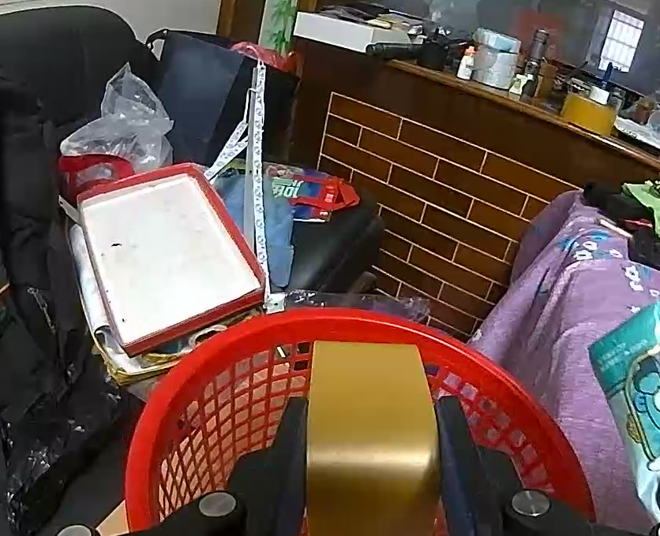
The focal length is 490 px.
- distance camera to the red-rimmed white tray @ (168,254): 26.5 in.
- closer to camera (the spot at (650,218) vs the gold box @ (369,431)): The gold box @ (369,431).
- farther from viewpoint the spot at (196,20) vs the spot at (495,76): The spot at (196,20).
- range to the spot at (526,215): 35.6 in.
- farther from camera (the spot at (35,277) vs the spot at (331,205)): The spot at (331,205).
